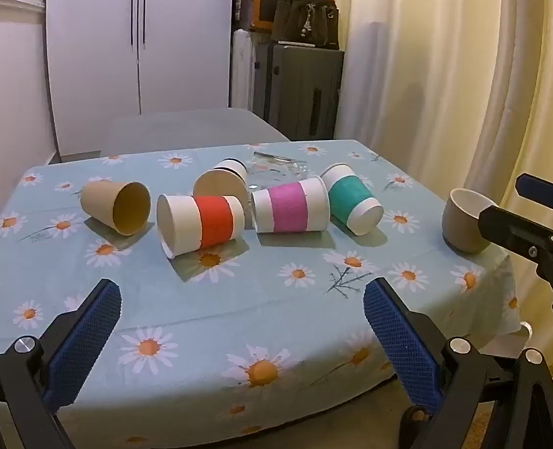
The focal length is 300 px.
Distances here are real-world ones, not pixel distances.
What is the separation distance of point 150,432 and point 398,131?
119.6 centimetres

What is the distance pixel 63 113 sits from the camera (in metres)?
1.238

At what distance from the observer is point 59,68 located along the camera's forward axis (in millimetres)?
1095

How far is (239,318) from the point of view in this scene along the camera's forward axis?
0.928 feet

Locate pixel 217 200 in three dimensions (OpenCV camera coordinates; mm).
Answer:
(-67, -27, 343)

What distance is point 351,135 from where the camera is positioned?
1.253m

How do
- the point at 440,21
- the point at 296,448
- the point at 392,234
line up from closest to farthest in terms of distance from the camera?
the point at 392,234 → the point at 296,448 → the point at 440,21

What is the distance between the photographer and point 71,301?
0.258m

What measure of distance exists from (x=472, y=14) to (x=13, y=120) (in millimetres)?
1693

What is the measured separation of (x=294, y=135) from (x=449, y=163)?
2.235 feet

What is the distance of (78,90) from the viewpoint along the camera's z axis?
1.209m

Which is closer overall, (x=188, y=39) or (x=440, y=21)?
(x=440, y=21)

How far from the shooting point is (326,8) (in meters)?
1.092

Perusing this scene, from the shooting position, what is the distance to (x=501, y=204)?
760mm

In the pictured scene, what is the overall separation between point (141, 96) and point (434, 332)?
166.7 centimetres

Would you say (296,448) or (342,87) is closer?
(296,448)

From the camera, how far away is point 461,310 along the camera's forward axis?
36.0cm

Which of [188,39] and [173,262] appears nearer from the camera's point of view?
[173,262]

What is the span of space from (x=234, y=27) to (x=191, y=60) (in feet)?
0.994

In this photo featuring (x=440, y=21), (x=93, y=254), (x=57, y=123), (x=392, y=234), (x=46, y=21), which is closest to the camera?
(x=93, y=254)

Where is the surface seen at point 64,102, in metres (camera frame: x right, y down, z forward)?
(-1.100, -0.623, 1.207)

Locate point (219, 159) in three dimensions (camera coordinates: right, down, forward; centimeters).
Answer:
(-11.1, -12.6, 57.5)

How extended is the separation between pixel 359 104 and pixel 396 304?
4.083 feet
